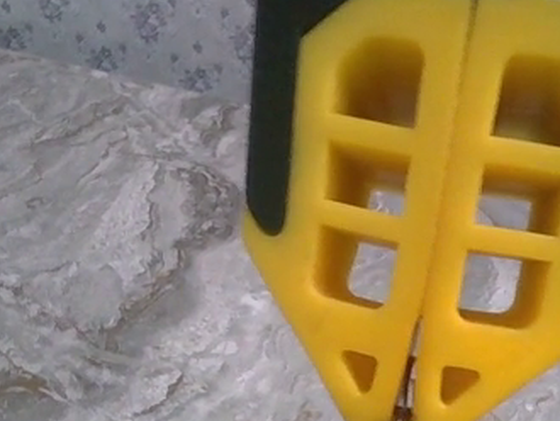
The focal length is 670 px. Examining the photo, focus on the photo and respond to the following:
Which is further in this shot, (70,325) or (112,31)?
(112,31)

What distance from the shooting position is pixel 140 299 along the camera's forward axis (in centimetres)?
45.9

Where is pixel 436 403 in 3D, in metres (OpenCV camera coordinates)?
(0.021, 0.026, 0.087)

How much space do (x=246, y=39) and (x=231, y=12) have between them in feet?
0.109

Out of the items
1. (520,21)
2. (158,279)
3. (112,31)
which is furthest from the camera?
(112,31)

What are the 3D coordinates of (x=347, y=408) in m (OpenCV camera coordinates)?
(0.009, 0.027, 0.091)

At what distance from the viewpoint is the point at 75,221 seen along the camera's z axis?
520 millimetres

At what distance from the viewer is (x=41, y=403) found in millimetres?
385

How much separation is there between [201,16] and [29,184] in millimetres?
303

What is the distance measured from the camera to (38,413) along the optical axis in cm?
38.0

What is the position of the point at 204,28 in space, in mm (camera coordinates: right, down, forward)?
(-82, -204, 764)

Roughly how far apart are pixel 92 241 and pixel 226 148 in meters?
0.171

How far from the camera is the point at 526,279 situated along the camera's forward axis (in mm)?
85

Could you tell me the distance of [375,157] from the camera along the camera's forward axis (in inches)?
3.31

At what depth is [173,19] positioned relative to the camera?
0.768 metres

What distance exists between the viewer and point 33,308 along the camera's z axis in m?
0.444

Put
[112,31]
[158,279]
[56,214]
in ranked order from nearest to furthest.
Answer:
[158,279] → [56,214] → [112,31]

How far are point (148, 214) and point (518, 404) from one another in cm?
30.8

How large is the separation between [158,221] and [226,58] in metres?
0.308

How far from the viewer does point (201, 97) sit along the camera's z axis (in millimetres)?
703

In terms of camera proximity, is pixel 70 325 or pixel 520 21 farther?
pixel 70 325

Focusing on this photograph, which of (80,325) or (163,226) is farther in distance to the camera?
(163,226)
